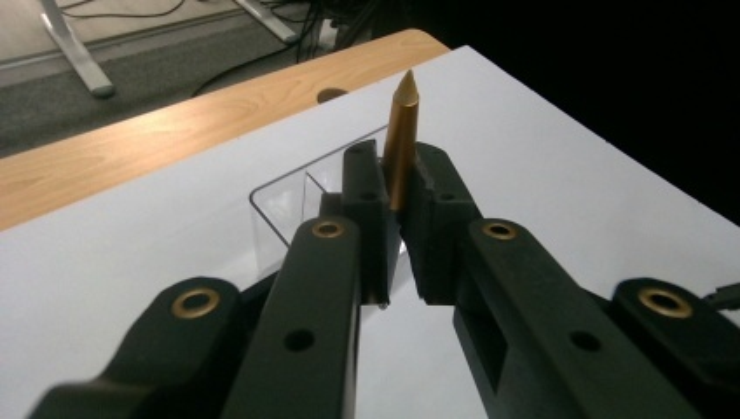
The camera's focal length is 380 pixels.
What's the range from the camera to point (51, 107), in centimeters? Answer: From where the picture was taken, point (51, 107) is about 116.4 cm away.
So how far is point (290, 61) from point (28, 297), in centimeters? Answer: distance from point (290, 61) to point (28, 297) is roughly 144.0 cm
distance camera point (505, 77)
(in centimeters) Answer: From the viewpoint of this photo, point (505, 77) is 54.0 cm away.
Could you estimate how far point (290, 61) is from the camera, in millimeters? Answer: Relative to the camera, point (290, 61) sits at a depth of 1533 mm.
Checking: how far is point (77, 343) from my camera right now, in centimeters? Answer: Seen from the camera, point (77, 343) lies at a depth of 24.4 cm.
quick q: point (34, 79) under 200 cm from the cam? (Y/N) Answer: Y
